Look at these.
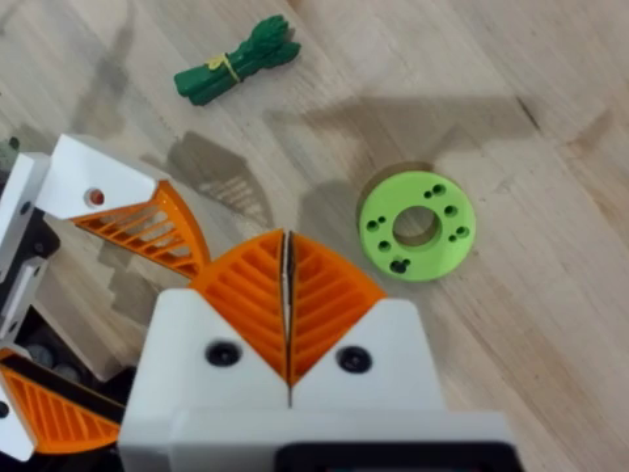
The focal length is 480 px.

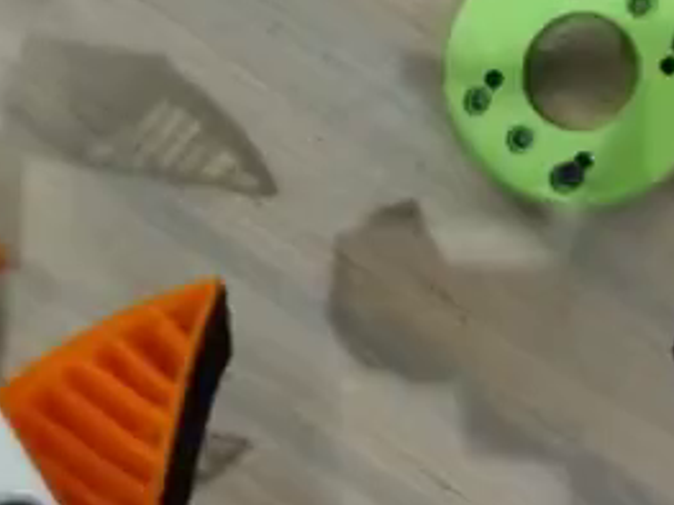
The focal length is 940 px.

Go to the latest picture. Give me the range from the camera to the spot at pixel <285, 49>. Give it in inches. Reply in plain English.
13.3 inches.
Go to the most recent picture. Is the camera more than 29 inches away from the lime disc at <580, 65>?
No
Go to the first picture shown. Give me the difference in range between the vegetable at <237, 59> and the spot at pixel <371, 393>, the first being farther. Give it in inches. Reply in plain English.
It's 9.8 inches deeper.
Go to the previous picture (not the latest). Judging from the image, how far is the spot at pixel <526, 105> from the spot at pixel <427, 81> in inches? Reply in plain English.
Straight line: 3.0 inches.
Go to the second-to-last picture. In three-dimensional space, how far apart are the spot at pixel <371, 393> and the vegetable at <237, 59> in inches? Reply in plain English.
Close to 12.1 inches.
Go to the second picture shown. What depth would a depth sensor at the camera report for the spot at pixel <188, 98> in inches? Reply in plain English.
The depth is 13.8 inches.
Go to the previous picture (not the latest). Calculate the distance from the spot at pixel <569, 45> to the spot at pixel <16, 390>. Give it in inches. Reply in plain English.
Best guess: 16.9 inches.
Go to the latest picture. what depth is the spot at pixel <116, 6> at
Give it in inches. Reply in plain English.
The camera is 13.8 inches from the spot at pixel <116, 6>.
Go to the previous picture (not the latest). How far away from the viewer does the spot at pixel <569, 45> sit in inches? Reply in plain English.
About 14.2 inches.
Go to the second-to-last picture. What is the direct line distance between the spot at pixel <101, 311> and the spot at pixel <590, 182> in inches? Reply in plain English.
It's about 17.0 inches.
